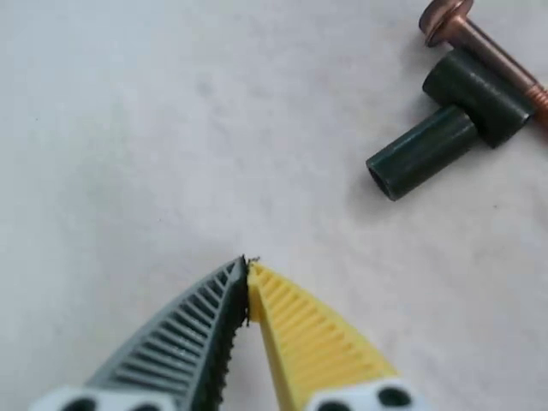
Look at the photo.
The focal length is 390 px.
Can you tell me which is farther away, pixel (506, 23) or pixel (286, 20)?
A) pixel (506, 23)
B) pixel (286, 20)
B
Estimate how far the dark sleeve at (479, 86) lies from pixel (21, 316) in the physical scene.
A) 121 millimetres
B) 233 millimetres
B
Depth estimate for the dark sleeve at (479, 86), please.
A) 488 millimetres
B) 142 millimetres
C) 264 millimetres
D) 77 millimetres
B
Quick one: pixel (474, 250) or pixel (249, 99), which is farther out from the camera?
A) pixel (249, 99)
B) pixel (474, 250)
A
Distance of pixel (249, 99) relative to pixel (286, 20)?
A) 68 millimetres
B) 41 millimetres
C) 25 millimetres
D) 112 millimetres
B
How far away does pixel (80, 56) sit from the point where this was shot?
A) 217 millimetres
B) 97 millimetres
C) 145 millimetres
D) 65 millimetres
A
I want the depth gap: how far behind pixel (415, 315) is pixel (21, 316)?
A) 163 millimetres
B) 30 millimetres
C) 93 millimetres
D) 53 millimetres
D
Using depth, how far is pixel (506, 23) from pixel (415, 315)?
A) 121 millimetres
B) 355 millimetres
C) 207 millimetres
D) 71 millimetres
A
